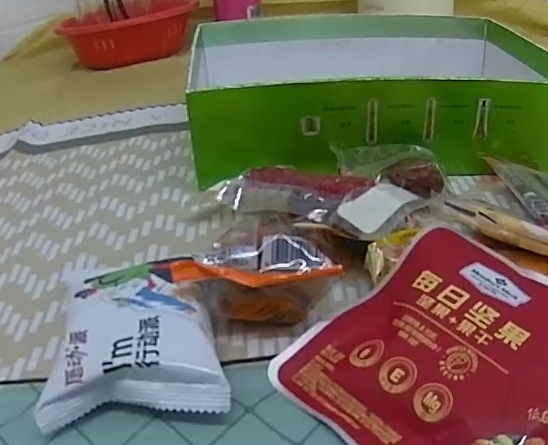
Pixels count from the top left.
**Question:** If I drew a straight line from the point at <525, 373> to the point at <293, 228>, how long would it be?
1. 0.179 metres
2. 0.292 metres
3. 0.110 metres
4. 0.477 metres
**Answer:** 3

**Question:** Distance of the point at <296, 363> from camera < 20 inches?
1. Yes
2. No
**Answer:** 1

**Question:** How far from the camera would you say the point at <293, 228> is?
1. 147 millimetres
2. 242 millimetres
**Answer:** 2

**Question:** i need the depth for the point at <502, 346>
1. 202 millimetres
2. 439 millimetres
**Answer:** 1

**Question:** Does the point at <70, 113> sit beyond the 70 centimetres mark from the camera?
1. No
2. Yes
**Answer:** 1

